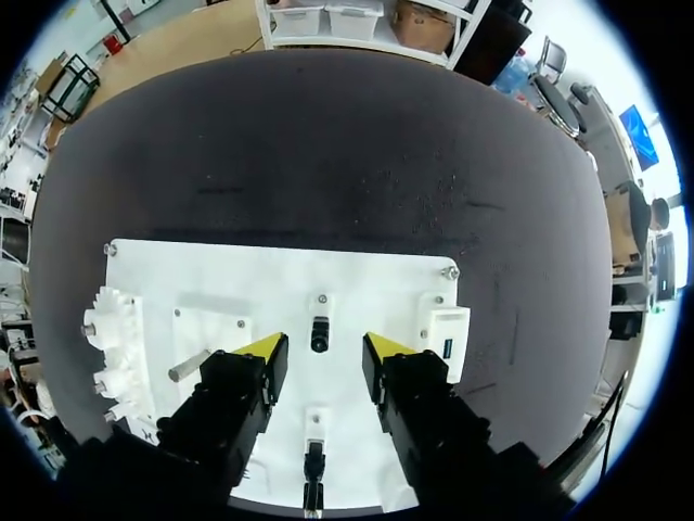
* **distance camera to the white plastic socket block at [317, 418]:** 128 mm
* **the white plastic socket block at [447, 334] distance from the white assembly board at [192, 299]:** 166 mm
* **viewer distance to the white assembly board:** 134 mm
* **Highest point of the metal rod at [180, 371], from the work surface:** 56 mm
